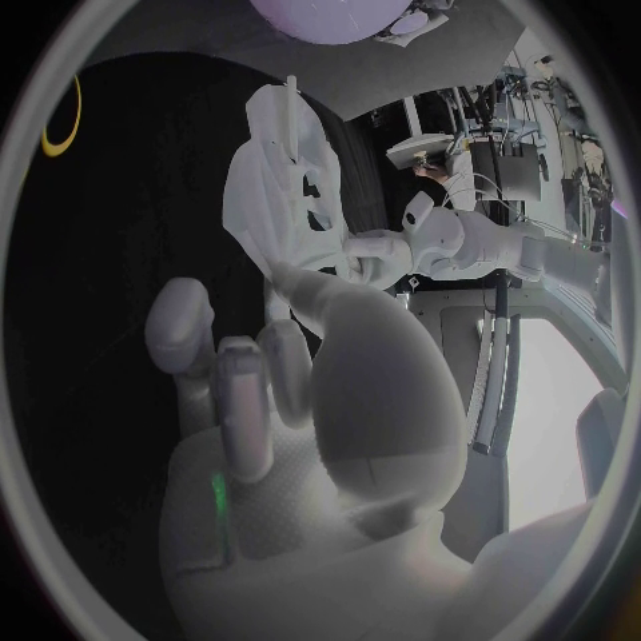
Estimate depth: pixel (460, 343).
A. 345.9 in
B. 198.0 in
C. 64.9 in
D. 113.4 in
C.
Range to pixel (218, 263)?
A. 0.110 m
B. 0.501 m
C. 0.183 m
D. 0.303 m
B.
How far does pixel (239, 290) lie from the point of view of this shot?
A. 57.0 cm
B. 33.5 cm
A.
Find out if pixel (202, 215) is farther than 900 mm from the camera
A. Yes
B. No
B.
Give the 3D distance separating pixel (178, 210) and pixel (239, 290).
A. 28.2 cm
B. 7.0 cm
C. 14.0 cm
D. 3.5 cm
A.
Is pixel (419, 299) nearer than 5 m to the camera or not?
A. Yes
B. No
A.
